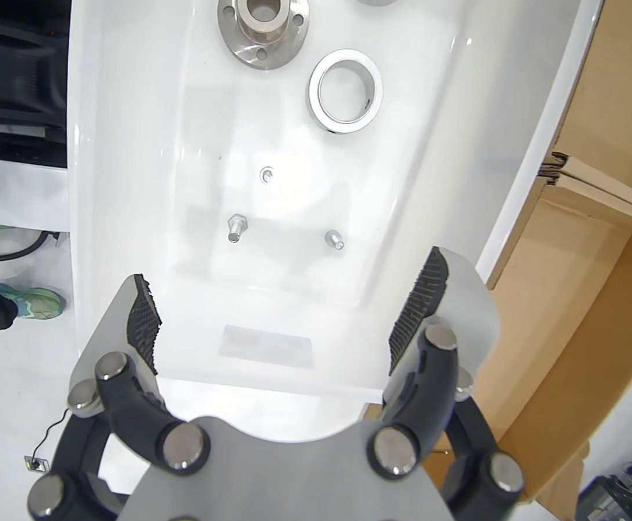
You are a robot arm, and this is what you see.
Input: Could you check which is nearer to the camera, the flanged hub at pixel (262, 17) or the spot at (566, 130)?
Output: The flanged hub at pixel (262, 17)
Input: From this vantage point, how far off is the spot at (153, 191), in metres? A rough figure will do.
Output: 0.19m
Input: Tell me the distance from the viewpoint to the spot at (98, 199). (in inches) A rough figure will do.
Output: 5in
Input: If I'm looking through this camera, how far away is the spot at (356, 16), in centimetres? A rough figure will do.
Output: 18cm
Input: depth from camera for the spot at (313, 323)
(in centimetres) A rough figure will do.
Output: 25cm
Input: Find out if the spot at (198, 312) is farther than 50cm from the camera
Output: No
